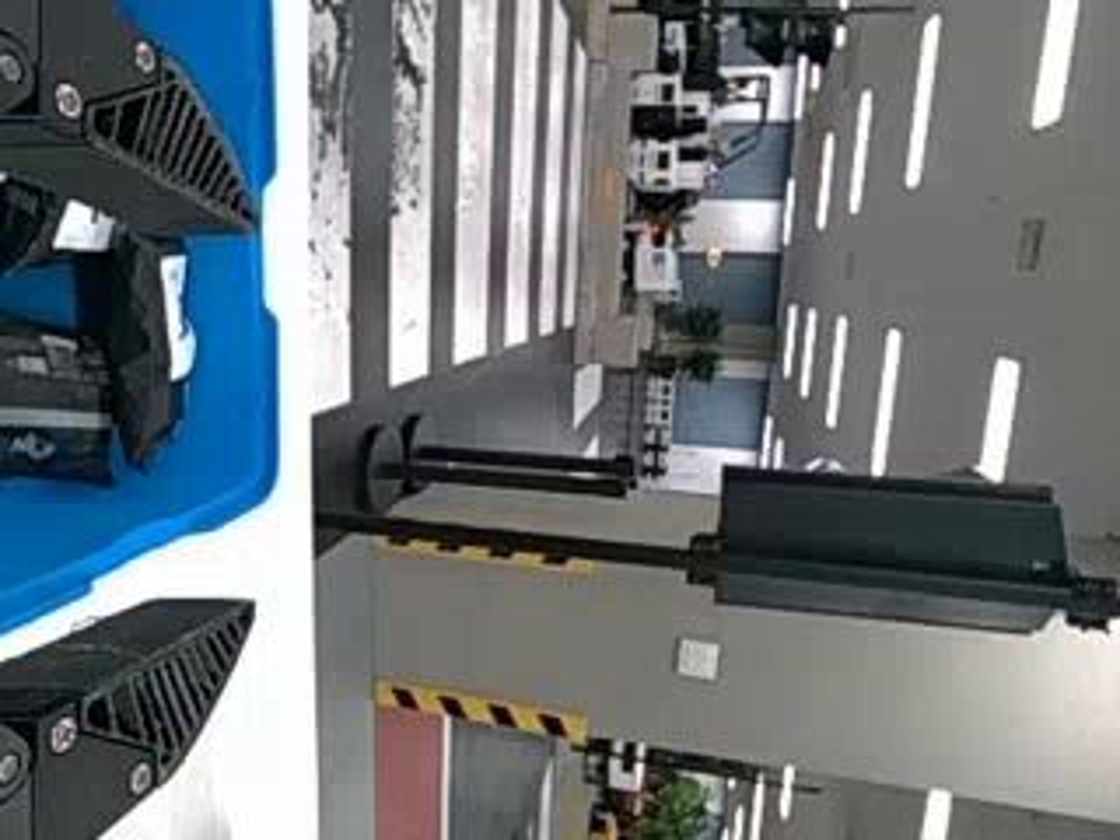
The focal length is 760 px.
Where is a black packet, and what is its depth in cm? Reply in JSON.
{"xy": [15, 379], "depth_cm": 33.9}
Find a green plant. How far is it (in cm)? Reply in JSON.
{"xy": [673, 796], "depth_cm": 903.8}
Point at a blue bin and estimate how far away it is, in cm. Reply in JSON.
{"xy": [1, 551], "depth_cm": 33.3}
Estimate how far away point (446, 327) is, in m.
3.315
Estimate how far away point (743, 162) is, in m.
10.214
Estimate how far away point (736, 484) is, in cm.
176.1
